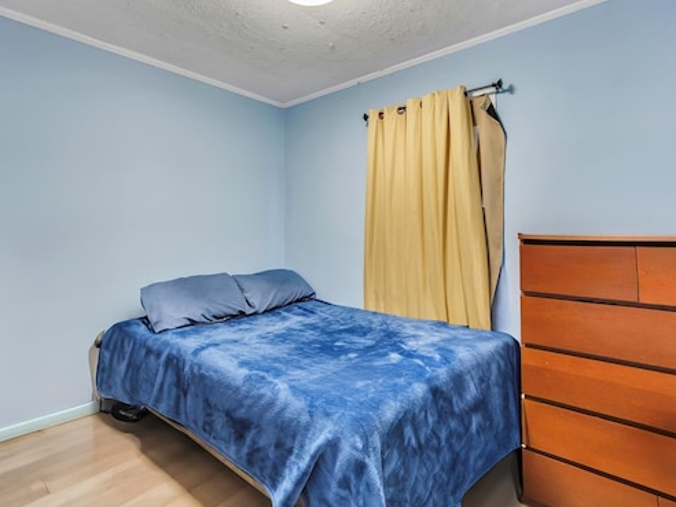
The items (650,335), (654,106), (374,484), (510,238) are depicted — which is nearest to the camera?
(374,484)

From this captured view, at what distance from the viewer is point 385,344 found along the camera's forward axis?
205cm

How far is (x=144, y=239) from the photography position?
264cm

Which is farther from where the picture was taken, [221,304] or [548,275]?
[221,304]

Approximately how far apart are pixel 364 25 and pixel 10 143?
7.07ft

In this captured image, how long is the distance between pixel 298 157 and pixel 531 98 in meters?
1.93

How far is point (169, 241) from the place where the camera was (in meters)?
2.78

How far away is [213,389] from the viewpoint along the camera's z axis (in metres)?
1.67

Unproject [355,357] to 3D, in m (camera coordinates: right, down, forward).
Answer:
(0.08, 0.50, 1.85)

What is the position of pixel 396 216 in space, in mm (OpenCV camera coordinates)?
(408, -269, 2725)

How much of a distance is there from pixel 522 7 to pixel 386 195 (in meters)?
1.32

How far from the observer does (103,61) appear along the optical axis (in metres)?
2.38

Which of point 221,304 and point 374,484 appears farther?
point 221,304

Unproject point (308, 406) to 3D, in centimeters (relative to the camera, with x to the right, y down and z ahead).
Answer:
(-11, 55, 138)

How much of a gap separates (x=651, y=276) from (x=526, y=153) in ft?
3.30

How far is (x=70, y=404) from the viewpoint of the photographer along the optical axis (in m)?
2.35

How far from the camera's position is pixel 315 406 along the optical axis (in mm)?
1374

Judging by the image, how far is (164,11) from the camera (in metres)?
1.98

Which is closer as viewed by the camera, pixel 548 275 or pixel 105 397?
pixel 548 275

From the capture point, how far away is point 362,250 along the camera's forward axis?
3.06 meters

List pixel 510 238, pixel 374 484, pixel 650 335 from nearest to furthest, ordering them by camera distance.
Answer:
pixel 374 484 → pixel 650 335 → pixel 510 238

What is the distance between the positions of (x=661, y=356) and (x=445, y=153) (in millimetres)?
1484

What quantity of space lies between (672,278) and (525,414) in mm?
824
